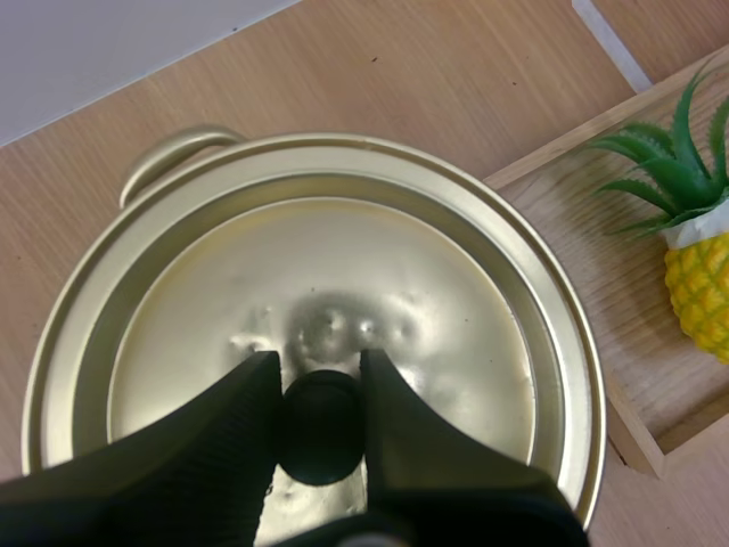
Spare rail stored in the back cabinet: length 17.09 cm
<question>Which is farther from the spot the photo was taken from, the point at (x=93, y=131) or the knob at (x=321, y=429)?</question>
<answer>The point at (x=93, y=131).</answer>
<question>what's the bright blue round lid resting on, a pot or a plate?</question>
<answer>The lid is gold, not blue.</answer>
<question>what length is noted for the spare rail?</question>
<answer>The spare rail is noted as 17.09 cm long.</answer>
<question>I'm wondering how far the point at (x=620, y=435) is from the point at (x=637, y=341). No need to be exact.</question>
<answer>Approx. 5 cm.</answer>
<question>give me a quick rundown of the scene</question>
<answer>A round gold-coloured metal lid sits on a pot with a side handle, on a wood-grain surface. The dark gripper fingers are at a black knob on the lid. To the right is a wooden tray holding a yellow pineapple with green leaves.</answer>
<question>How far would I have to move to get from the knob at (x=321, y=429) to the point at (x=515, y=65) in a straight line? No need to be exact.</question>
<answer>Approx. 23 cm.</answer>
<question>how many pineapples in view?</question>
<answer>Just one.</answer>
